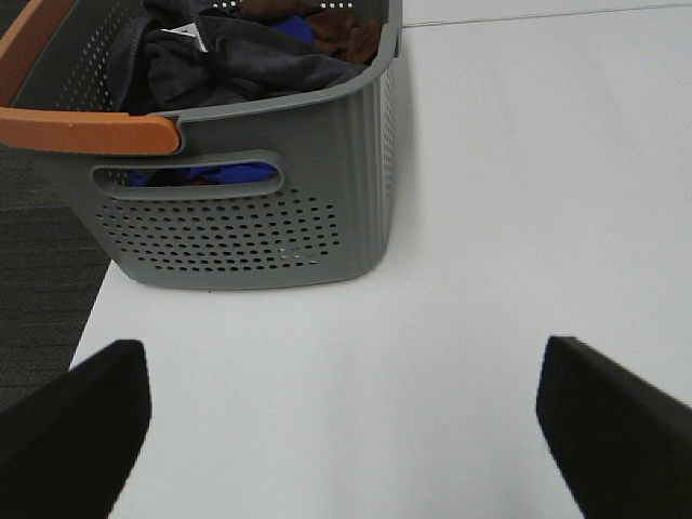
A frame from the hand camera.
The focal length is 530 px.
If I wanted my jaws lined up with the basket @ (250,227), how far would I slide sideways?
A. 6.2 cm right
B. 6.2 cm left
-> B
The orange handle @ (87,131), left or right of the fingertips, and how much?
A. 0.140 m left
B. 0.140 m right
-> A
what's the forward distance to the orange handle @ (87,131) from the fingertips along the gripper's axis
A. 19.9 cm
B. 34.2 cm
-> A
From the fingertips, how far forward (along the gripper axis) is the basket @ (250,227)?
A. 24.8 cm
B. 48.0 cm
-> A
